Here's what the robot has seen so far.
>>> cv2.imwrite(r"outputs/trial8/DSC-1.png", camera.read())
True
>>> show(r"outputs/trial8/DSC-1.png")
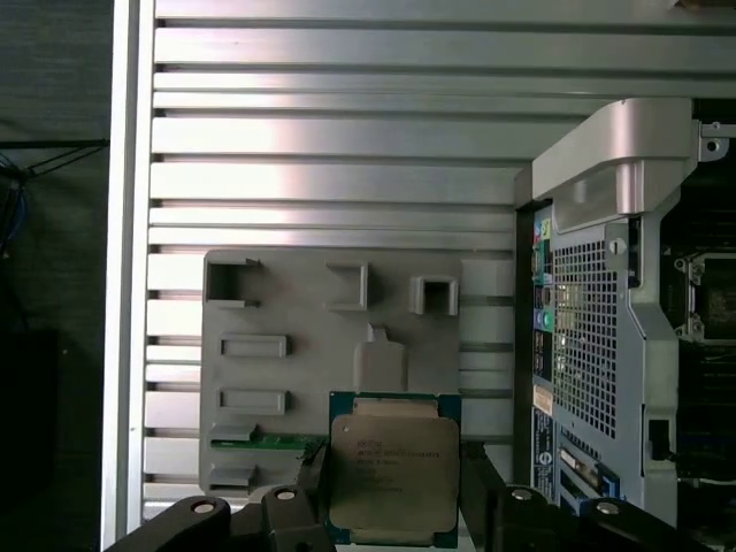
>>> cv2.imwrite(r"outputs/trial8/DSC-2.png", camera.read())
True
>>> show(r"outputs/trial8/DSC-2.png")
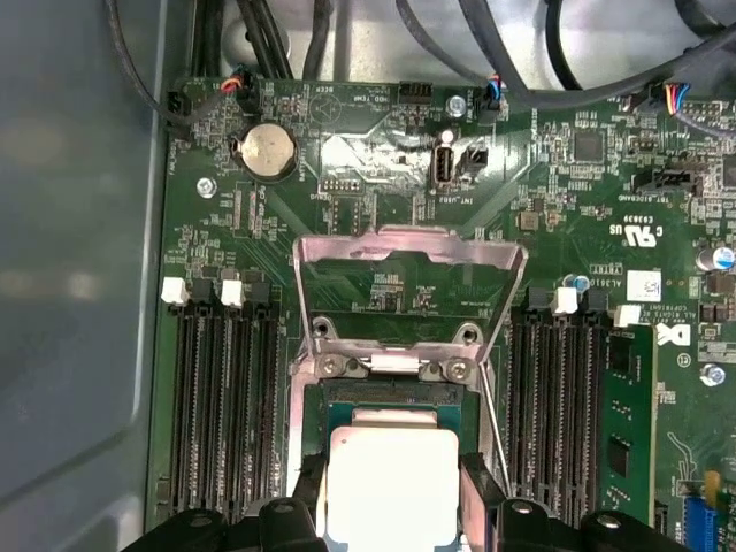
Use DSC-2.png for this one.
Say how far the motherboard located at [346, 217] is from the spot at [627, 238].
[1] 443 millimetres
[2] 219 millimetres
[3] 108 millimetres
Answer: 3
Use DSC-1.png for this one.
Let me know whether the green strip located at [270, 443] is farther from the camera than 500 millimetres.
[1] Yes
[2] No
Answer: 2
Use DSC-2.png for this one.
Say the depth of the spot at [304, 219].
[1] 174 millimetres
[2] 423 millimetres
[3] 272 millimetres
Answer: 1
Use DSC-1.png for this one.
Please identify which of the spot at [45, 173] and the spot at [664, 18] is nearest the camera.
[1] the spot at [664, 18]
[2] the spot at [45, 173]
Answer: 1
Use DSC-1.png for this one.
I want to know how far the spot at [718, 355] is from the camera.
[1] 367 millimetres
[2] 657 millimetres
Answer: 1
